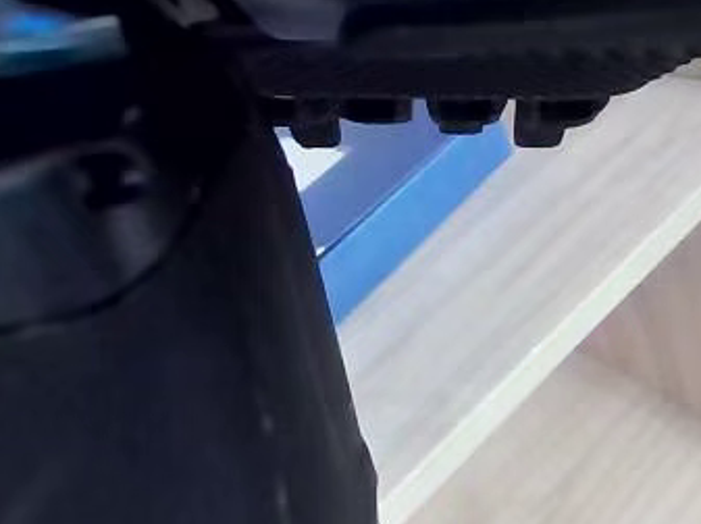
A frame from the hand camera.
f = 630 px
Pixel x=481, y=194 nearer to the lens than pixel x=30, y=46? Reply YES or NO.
NO
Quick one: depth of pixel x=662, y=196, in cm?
around 26.8 centimeters
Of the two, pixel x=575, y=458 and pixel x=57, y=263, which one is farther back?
pixel x=575, y=458
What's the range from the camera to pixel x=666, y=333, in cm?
around 44.3 centimeters
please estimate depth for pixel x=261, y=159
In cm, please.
around 6.0 centimeters
